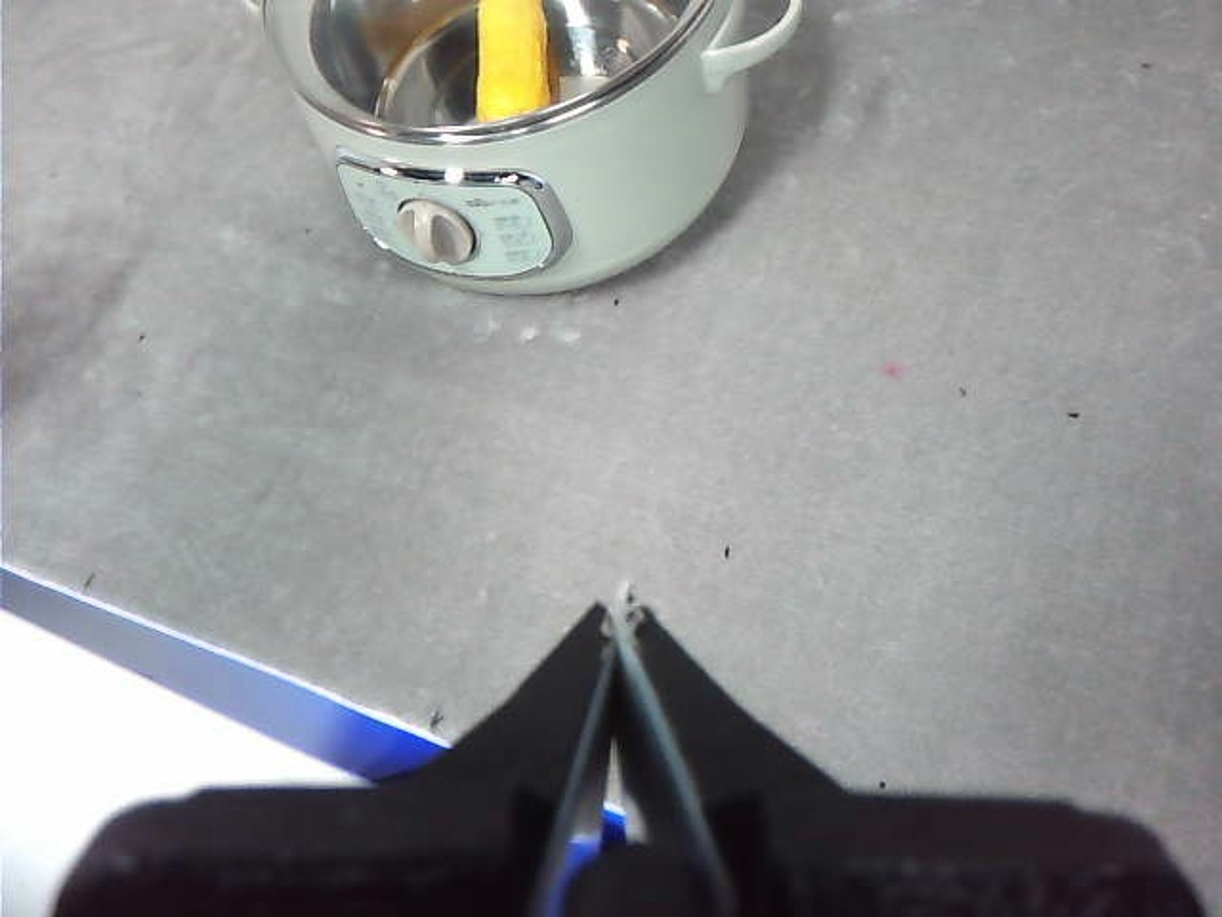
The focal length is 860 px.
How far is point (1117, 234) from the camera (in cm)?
46.9
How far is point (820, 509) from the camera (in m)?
0.427
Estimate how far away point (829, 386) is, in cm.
45.5
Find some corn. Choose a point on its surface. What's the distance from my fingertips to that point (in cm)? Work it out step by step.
Where the fingertips would meet: at (625, 622), depth ≈ 13.4 cm
Corn: at (512, 60), depth ≈ 47.5 cm
Forward = object depth - fingertip depth = 47.5 - 13.4 = 34.1 cm
Right of the fingertips ≈ -6.2 cm
Down from the fingertips ≈ -24.4 cm
Total distance = √(forward² + right² + down²) = √(34.1² + (-6.2)² + (-24.4)²) = 42.4 cm
